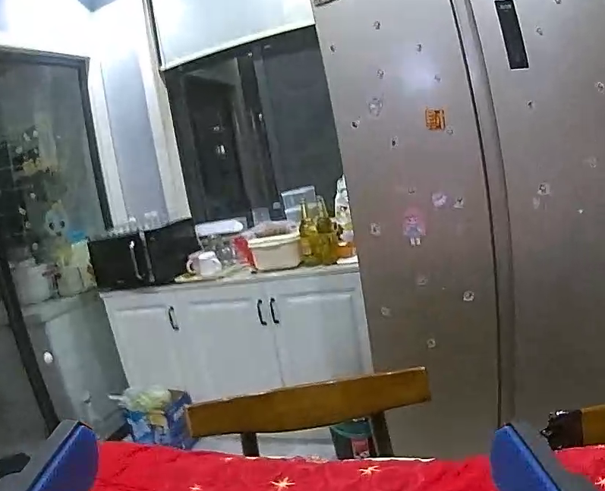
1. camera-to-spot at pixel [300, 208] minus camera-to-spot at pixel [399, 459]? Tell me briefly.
Approximately 1.41 meters.
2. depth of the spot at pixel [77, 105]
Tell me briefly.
It's roughly 2.23 meters from the lens.
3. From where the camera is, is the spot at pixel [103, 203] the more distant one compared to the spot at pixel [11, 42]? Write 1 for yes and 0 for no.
1
